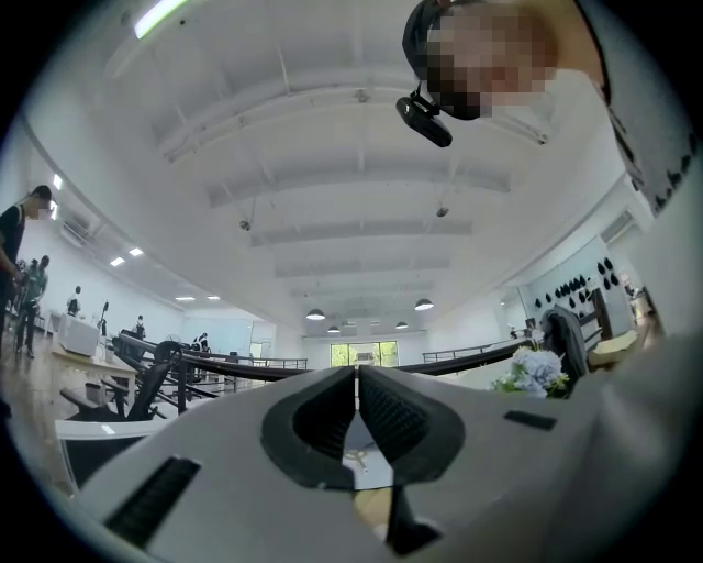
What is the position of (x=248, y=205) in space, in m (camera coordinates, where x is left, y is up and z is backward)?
(1.917, 1.396, -2.621)

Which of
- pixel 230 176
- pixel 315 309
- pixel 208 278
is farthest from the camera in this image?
pixel 315 309

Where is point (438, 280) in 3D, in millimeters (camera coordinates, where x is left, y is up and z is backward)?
(-3127, -21, -5601)

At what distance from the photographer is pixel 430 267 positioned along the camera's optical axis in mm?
4713

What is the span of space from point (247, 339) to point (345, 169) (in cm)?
582.1

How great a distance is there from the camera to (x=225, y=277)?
10.441 ft

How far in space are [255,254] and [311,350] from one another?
195.95 inches

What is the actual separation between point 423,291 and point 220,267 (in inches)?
248.50

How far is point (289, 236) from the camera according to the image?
3.632 meters

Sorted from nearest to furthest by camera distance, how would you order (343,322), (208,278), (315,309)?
(208,278)
(315,309)
(343,322)

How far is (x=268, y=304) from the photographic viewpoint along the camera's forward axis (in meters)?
4.762

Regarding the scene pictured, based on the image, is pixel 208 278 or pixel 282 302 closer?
pixel 208 278

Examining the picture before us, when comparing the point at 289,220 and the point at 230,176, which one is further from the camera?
the point at 289,220

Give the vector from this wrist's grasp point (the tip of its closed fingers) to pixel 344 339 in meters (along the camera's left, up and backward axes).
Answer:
(0.368, -2.572, -7.019)

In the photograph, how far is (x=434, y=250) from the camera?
4.225m

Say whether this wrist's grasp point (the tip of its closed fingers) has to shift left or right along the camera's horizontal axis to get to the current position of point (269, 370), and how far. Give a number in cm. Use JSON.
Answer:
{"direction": "left", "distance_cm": 43.1}

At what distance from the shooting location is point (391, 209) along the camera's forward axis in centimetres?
307.6

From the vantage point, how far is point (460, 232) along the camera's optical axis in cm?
350.4

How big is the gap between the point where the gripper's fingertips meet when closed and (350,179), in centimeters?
273.4

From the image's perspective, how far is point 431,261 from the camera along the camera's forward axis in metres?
4.695

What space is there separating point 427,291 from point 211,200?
7.033 m

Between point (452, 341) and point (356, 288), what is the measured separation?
157.78 inches

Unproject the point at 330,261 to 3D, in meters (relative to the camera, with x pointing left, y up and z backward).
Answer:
(0.625, 0.538, -4.576)

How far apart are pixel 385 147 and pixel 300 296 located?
17.024 ft

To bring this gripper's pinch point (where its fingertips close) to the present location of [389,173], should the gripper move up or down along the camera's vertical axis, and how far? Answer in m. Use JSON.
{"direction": "up", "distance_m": 1.743}

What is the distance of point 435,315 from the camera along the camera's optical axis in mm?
6265

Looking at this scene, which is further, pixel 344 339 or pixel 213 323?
pixel 344 339
